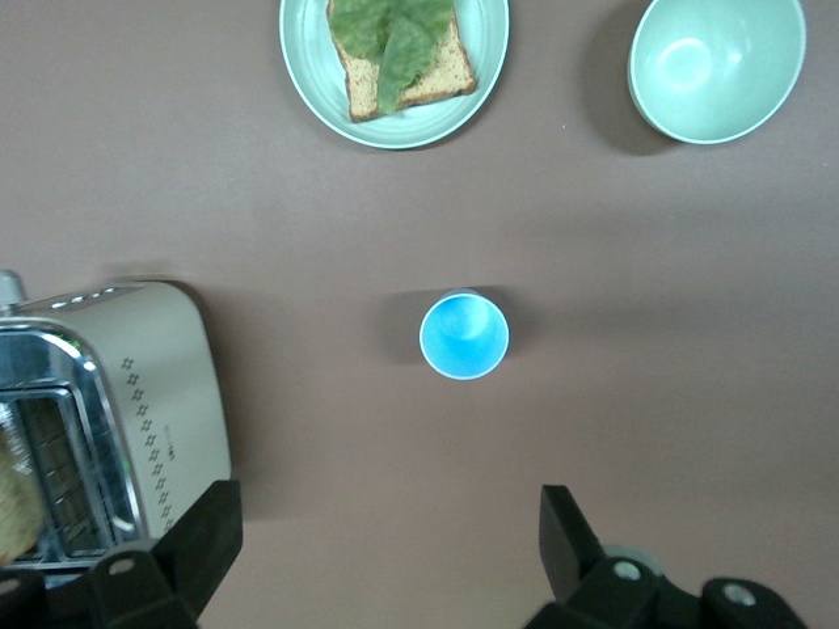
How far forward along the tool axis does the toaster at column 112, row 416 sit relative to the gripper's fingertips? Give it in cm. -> 20.5 centimetres
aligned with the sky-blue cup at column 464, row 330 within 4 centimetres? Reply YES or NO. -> NO
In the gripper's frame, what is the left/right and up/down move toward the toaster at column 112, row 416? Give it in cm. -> Left: 21.9 centimetres / down: 2.6 centimetres
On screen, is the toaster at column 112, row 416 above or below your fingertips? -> Above
